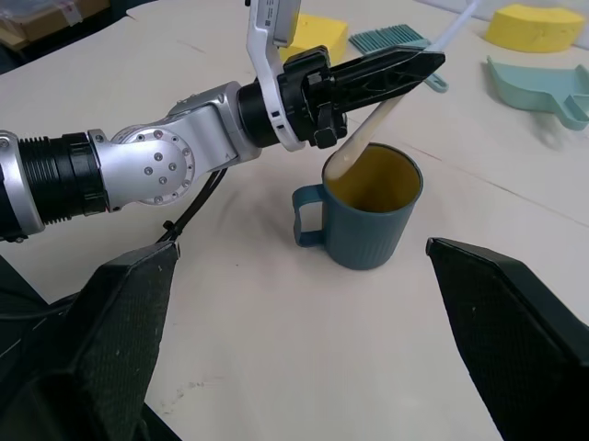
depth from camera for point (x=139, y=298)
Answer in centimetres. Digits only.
7.6
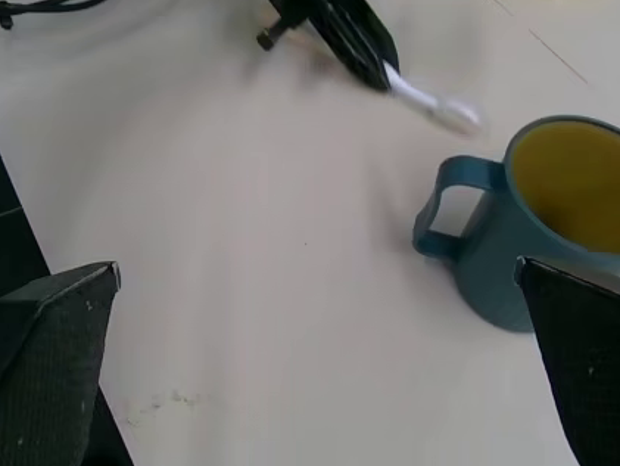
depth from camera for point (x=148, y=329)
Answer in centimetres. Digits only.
30.1
